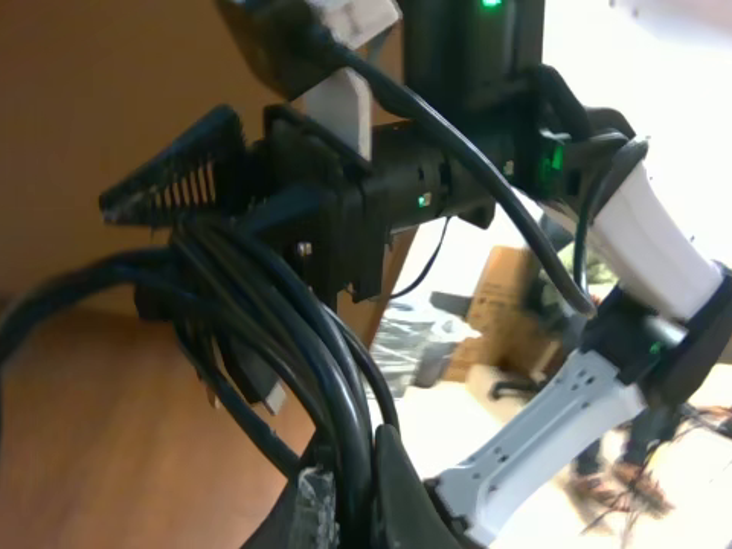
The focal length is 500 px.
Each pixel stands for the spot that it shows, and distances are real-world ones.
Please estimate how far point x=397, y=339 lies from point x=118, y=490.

1.844 m

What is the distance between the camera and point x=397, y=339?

2.357 m

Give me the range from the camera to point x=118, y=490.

0.566 m

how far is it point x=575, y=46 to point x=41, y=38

2.480 m

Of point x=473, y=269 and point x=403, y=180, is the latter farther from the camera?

No

